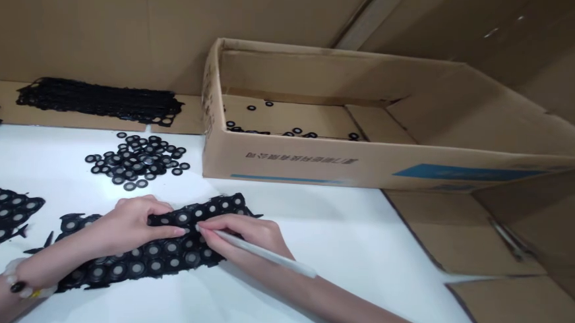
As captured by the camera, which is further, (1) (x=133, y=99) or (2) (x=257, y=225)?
(1) (x=133, y=99)

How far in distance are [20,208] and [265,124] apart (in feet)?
1.516

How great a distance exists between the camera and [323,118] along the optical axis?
1.797 ft

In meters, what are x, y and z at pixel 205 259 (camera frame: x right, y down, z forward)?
(-0.096, 0.167, 0.248)

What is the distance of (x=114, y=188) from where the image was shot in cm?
24.0

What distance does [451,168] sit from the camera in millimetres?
391

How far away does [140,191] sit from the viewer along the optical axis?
0.260 m

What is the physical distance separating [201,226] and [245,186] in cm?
13.5

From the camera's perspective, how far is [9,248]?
13.5 centimetres

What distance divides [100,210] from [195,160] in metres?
0.184

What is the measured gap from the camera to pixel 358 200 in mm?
441

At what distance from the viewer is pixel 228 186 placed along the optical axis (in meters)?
0.338

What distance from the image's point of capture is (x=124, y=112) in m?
0.334

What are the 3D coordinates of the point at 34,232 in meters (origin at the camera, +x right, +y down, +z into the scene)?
(-0.297, 0.123, 0.156)

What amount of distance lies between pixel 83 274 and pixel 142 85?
0.480 metres

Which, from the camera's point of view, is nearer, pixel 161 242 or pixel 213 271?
pixel 161 242

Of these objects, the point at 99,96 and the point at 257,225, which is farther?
the point at 99,96

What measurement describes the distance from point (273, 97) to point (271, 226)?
40.0 centimetres

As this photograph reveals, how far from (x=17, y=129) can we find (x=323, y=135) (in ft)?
1.965

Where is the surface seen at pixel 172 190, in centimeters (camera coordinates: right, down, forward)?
(-16.6, 6.2, 28.5)

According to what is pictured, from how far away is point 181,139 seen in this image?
358 mm
